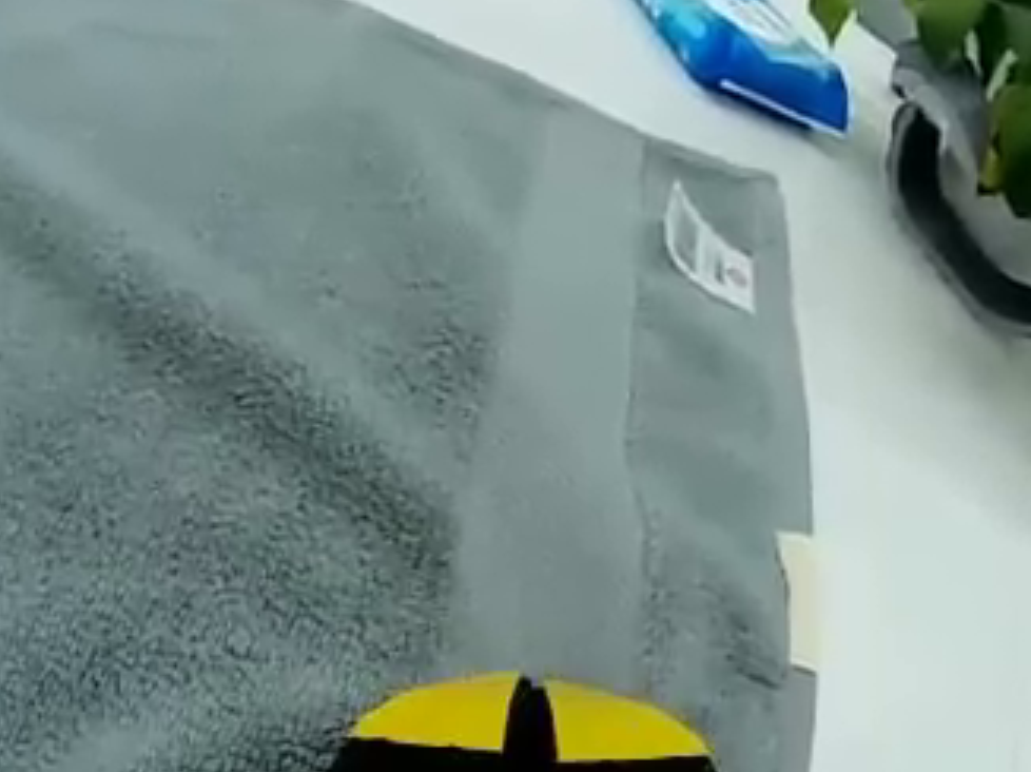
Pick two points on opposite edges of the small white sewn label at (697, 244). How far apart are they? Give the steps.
Physical span ~ 4.4 cm
Edge pixels: (665, 211), (755, 305)
Span in pixels = sqrt((755 - 665)**2 + (305 - 211)**2) = 130 px
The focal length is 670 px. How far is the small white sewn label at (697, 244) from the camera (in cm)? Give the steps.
Distance from the camera = focal length * physical span / span in pixels = 670 * 4.4 / 130 = 22.7 cm
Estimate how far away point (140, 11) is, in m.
0.191
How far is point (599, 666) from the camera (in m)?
0.116
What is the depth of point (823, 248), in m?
0.266
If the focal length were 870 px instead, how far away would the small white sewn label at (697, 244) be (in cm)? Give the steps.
Distance from the camera = focal length * physical span / span in pixels = 870 * 4.4 / 130 = 29.4 cm
